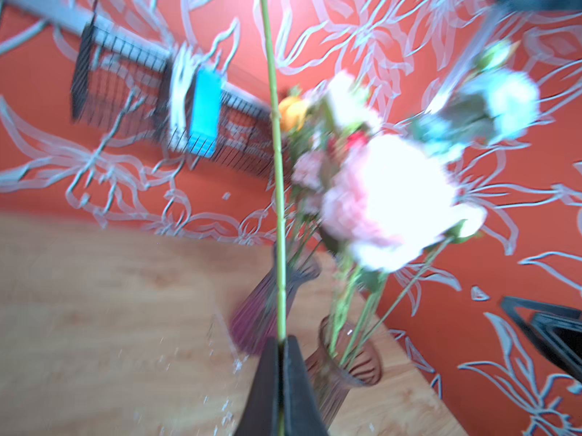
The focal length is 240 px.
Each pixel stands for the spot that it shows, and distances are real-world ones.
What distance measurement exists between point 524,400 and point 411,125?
0.73 m

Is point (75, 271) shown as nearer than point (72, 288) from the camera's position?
No

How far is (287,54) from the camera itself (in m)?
0.57

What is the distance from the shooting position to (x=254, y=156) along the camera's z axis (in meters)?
0.68

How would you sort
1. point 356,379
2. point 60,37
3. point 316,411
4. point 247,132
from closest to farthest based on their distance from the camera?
point 316,411 < point 356,379 < point 60,37 < point 247,132

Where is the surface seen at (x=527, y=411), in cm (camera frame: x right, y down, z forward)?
(56.1, 43.2, 62.6)

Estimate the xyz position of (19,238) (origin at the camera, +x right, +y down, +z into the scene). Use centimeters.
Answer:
(-53.6, 3.7, 45.0)

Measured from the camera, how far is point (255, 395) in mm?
70

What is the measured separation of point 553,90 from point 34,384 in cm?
121.0

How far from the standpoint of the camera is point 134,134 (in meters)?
0.52

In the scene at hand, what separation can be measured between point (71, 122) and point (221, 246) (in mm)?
449

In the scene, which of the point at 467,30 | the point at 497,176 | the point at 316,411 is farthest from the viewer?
the point at 467,30

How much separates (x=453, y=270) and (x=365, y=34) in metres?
0.69

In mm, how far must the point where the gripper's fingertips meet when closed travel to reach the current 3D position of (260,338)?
434

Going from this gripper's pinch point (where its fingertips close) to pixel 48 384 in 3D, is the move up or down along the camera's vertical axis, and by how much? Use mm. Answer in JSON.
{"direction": "down", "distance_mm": 164}

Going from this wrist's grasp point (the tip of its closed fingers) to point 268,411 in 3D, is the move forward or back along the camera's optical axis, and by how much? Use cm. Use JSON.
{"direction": "back", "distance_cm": 3.2}

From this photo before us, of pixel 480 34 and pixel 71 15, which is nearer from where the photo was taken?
pixel 71 15

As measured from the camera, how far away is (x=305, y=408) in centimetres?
6.3

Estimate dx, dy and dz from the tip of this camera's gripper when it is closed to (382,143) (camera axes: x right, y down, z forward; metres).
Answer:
(0.060, -0.090, 0.052)

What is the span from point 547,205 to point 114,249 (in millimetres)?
1063

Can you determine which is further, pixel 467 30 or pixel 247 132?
pixel 467 30

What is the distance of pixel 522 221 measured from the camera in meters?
0.68

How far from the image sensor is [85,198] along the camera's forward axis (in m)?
0.54

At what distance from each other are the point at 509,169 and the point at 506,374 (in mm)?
509

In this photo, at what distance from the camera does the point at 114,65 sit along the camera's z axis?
1.421 ft

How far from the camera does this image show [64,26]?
0.37m

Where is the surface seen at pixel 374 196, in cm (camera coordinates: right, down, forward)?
(4.6, -1.2, 13.7)
